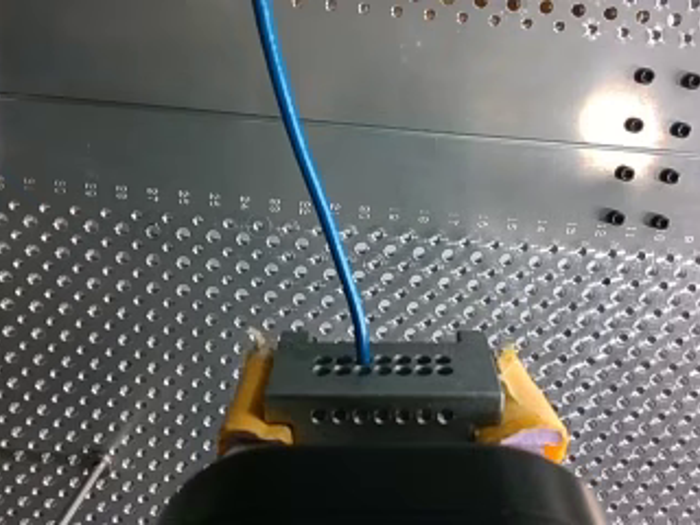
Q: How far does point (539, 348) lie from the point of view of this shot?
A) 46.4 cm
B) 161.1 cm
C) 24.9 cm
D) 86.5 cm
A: A)
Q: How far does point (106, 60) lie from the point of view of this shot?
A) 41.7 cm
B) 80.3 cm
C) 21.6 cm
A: A)
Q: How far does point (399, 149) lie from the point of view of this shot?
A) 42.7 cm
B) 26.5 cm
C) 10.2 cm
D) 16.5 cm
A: A)
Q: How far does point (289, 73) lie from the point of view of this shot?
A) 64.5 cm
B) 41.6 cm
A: B)
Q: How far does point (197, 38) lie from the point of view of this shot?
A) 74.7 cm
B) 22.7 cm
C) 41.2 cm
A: C)
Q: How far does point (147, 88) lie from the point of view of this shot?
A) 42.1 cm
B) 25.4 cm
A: A)
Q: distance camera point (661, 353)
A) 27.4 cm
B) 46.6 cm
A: B)
